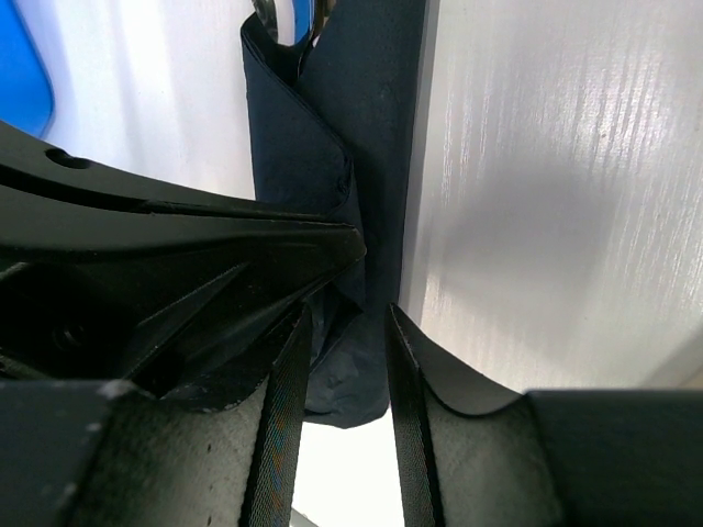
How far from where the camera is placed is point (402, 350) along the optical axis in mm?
107

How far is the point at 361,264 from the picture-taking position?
0.497 ft

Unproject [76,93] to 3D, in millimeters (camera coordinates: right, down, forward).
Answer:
(-180, -110, 277)

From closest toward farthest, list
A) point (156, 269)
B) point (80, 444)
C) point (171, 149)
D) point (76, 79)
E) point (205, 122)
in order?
point (80, 444) < point (156, 269) < point (205, 122) < point (171, 149) < point (76, 79)

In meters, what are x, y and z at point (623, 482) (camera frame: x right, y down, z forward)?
(0.019, 0.015, 0.030)

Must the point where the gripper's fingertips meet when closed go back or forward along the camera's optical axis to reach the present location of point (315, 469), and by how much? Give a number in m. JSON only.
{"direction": "forward", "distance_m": 0.090}

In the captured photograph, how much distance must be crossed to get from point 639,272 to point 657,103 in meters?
0.05

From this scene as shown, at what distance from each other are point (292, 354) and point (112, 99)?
0.764 ft

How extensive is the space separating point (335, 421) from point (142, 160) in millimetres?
186

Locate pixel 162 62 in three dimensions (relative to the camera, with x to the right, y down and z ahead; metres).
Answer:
(-0.097, -0.102, 0.217)

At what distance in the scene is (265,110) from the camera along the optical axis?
0.16 m

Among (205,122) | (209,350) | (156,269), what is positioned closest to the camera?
(156,269)

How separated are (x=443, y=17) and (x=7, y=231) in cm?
12.8

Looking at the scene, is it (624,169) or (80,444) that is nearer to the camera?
(80,444)

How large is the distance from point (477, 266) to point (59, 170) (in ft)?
0.41

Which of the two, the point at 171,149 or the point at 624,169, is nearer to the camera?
the point at 624,169

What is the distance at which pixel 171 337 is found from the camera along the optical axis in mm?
114

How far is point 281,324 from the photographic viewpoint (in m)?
0.12

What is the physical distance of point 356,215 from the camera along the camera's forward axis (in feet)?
0.48

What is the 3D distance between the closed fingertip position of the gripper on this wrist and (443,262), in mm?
41

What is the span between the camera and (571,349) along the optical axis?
0.457 ft

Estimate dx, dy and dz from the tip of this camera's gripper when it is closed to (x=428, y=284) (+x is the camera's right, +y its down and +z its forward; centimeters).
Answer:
(3.2, -1.0, 1.4)

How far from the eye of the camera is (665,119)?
4.28 inches

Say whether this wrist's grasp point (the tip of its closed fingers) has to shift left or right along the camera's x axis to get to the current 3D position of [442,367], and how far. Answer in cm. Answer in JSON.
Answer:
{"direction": "right", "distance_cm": 2.2}

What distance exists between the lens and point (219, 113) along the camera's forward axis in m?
0.20

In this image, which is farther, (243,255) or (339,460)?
(339,460)
